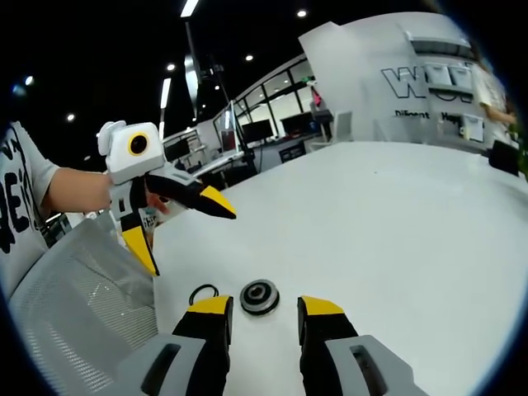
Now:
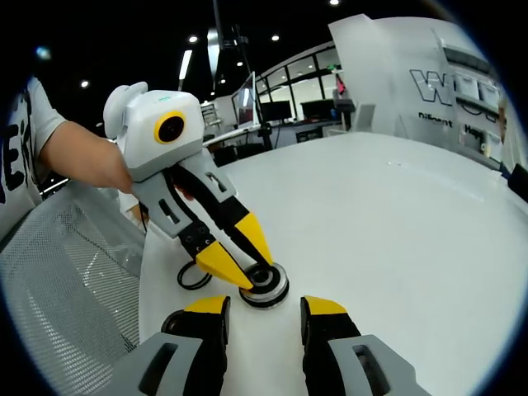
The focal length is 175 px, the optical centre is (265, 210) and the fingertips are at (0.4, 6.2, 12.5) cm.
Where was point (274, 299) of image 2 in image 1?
[269, 307]
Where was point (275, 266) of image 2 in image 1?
[266, 283]
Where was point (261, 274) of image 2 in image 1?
[256, 290]
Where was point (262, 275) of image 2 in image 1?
[257, 290]
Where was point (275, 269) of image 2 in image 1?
[266, 285]
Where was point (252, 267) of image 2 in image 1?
[248, 285]
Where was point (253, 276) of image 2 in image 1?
[249, 291]
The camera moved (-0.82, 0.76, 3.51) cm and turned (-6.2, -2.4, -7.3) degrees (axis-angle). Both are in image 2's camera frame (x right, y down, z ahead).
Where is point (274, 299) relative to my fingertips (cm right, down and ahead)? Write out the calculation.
In image 1: (269, 307)
Lens distortion: too large to triangulate
Estimated depth: about 12.4 cm
Right of the camera: about 0.7 cm
Down from the camera: about 6.9 cm
From the fingertips = (right, down, depth) - fingertips = (0.7, 6.9, 12.4) - (0.4, 6.2, 12.5) = (0.3, 0.7, -0.1) cm
Between the fingers? yes
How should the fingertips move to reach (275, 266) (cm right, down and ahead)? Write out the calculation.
In image 1: (266, 283)
Lens distortion: small
With the camera's turn undone = (266, 283) rotated by (6.2, 2.4, 7.3) degrees = (265, 262)
Shift in x = 265 - 275 = -10 px
Pixels from centre = 265 - 265 = 0 px
Depth = (focal length * move right - pixels from centre * move ahead) / shift = (175 * (-0.82) - 0 * 3.51) / (-10) = (-143.5 - 0) / (-10) = -143.5 / (-10) = 14.3 cm
Right of the camera: about 0.8 cm
Down from the camera: about 4.8 cm
From the fingertips = (right, down, depth) - fingertips = (0.8, 4.8, 14.3) - (0.4, 6.2, 12.5) = (0.4, -1.4, 1.8) cm
Between the fingers? no
